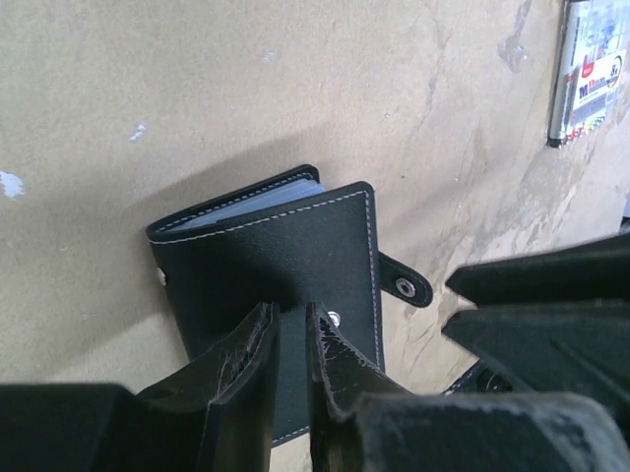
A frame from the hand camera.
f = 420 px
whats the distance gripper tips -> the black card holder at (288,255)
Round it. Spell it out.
two centimetres
